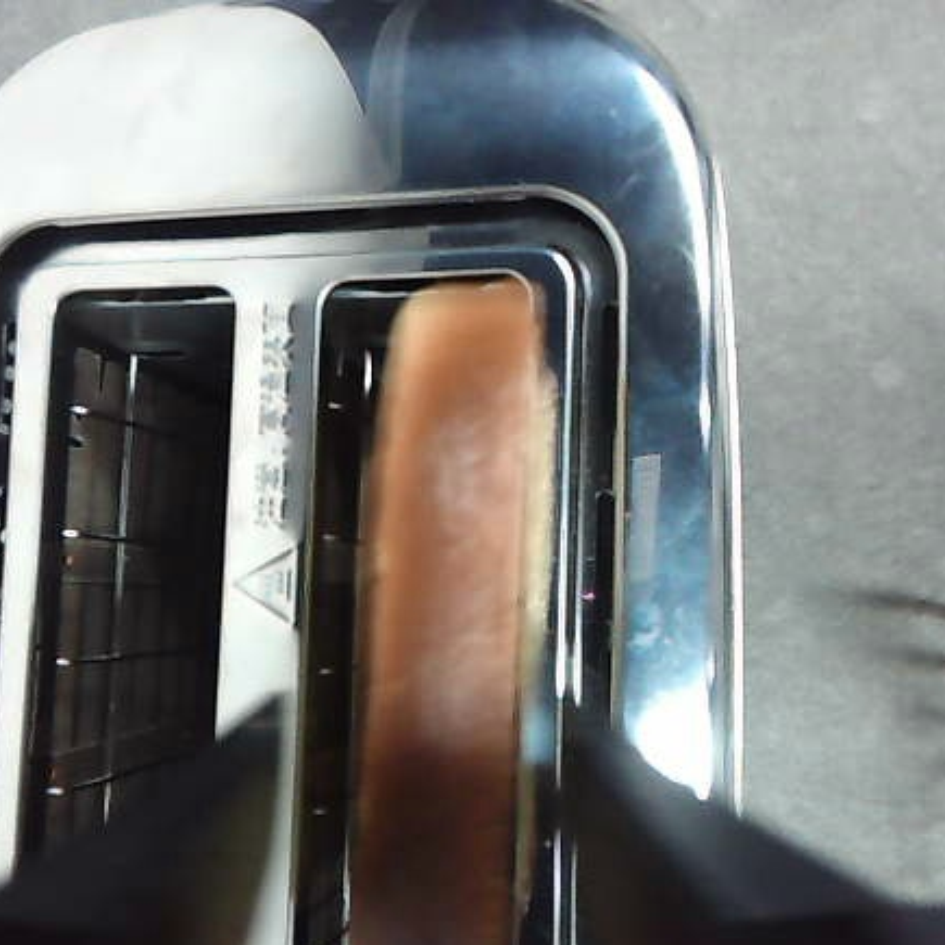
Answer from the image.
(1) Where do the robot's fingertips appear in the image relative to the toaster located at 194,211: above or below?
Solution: below
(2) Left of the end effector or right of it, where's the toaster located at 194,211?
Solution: left
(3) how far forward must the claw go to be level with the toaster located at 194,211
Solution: 82 millimeters
